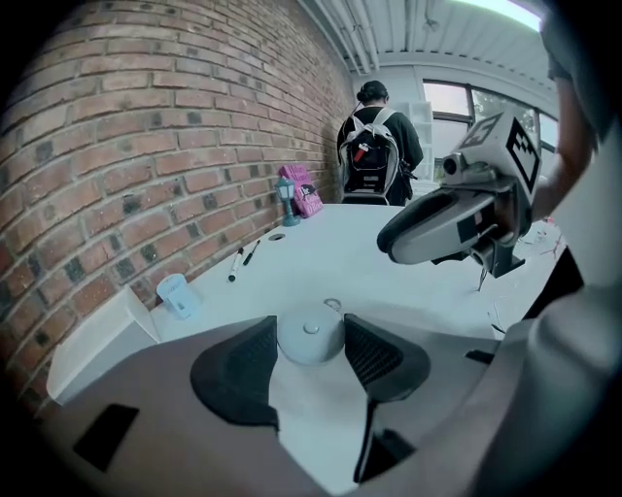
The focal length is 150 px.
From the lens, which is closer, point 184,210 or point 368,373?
point 368,373

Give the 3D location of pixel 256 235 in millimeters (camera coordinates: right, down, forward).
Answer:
(-195, -41, 520)

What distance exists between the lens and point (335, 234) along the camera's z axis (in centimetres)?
45.0

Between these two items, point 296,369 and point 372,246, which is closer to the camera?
point 296,369

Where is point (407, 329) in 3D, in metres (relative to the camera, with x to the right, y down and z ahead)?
(0.133, 0.113, 0.160)

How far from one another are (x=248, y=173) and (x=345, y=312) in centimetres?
49.8

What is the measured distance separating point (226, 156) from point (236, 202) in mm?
144

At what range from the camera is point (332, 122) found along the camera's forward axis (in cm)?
103.5

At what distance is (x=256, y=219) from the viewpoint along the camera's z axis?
1.681 feet

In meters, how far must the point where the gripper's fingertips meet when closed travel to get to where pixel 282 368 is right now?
0.11

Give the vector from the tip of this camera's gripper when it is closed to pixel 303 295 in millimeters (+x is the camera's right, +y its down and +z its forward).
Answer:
(-17, 32, 137)

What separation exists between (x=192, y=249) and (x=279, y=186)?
350 millimetres

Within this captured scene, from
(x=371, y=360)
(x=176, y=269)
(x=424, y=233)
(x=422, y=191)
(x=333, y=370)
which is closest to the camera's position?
(x=371, y=360)

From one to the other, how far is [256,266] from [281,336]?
28.4cm

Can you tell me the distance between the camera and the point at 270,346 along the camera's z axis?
0.08 m

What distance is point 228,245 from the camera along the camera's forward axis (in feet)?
1.39

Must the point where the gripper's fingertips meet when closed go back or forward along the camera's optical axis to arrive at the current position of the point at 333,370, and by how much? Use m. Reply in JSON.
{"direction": "forward", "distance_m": 0.026}

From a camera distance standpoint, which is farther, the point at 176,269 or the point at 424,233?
the point at 176,269

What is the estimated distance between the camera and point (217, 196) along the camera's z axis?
367 millimetres

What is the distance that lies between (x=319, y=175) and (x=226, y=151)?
672 mm

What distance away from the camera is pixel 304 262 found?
13.22 inches

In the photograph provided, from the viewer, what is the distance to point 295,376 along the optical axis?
13.4cm

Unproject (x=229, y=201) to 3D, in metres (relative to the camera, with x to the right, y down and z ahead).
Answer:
(-0.242, -0.138, 0.406)

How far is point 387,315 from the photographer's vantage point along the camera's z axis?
18.6 centimetres

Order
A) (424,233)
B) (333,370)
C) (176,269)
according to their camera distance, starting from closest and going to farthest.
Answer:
(424,233) → (333,370) → (176,269)

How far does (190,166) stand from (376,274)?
0.50 metres

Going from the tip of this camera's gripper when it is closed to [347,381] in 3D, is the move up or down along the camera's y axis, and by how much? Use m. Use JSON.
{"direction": "down", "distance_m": 0.093}
